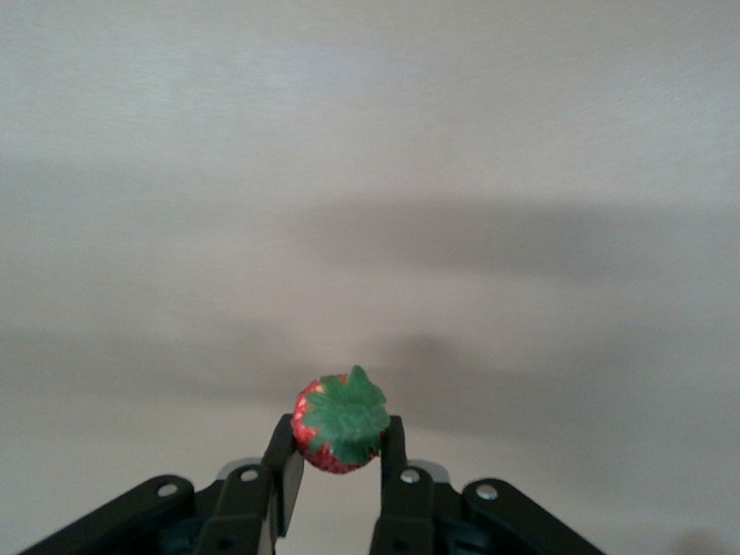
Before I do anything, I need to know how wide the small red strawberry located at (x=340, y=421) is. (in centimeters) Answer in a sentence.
The width of the small red strawberry located at (x=340, y=421) is 2.9 centimeters.
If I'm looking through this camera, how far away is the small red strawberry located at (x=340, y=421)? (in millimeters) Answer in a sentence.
The small red strawberry located at (x=340, y=421) appears at a camera distance of 136 millimeters.
